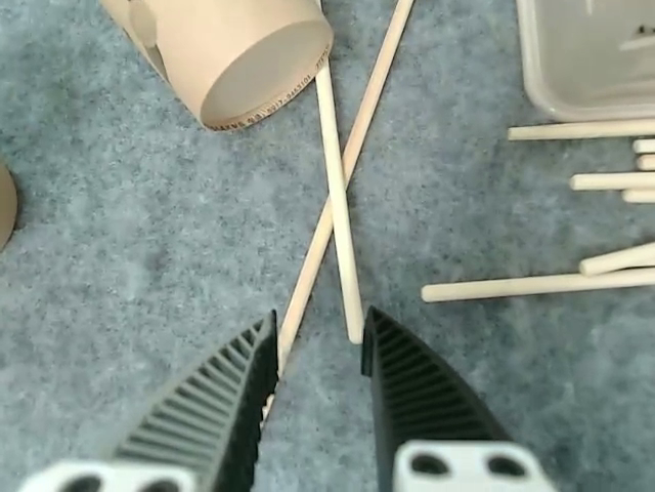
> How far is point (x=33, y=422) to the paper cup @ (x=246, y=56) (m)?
0.150 meters
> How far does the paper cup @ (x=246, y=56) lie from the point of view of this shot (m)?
0.134 meters
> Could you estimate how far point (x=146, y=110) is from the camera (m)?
0.179 meters
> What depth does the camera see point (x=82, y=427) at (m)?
0.168 meters
